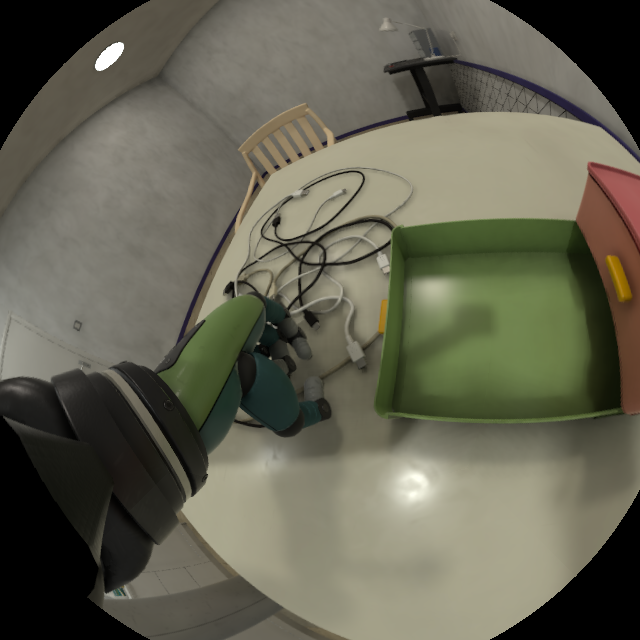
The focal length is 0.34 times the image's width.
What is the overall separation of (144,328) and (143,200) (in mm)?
1407

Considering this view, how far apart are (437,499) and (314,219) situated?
36.0 centimetres

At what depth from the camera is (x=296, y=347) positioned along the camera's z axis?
18.4 centimetres

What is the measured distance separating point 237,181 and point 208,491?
11.343ft

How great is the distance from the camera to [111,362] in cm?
142.0

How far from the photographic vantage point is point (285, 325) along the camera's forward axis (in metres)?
0.182

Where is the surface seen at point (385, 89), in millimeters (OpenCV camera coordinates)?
(737, -2593, 1381)

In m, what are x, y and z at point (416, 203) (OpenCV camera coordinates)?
(0.115, -0.139, 0.218)

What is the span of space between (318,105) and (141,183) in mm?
2279

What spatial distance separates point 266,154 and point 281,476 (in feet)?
12.265

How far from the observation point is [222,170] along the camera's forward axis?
235.7 cm

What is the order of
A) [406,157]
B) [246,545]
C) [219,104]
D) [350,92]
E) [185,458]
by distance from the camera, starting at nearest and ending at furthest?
1. [185,458]
2. [246,545]
3. [406,157]
4. [350,92]
5. [219,104]

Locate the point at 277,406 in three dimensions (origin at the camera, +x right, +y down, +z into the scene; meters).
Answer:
(-0.021, 0.042, 0.099)

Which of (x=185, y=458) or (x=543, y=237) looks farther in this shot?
(x=543, y=237)

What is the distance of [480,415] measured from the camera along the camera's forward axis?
11.1 cm

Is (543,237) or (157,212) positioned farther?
(157,212)

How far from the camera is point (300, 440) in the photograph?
0.181m

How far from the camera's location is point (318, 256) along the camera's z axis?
0.861 feet

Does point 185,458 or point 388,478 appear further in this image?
point 388,478

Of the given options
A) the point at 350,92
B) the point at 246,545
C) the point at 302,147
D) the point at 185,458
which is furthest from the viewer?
the point at 350,92

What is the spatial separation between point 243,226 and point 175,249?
2.197m

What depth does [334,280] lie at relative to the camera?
23.1cm

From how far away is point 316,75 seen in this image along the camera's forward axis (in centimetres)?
135.3
